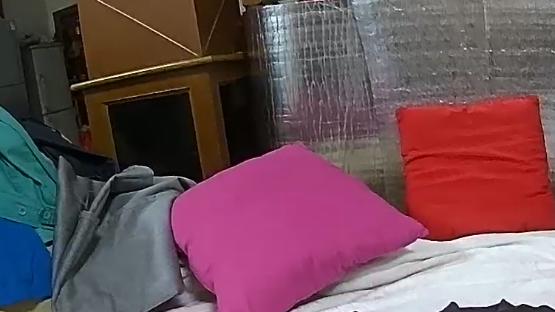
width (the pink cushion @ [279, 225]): 37.3 cm.
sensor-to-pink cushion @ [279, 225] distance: 81.1 cm.
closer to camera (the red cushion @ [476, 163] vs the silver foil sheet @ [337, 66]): The red cushion.
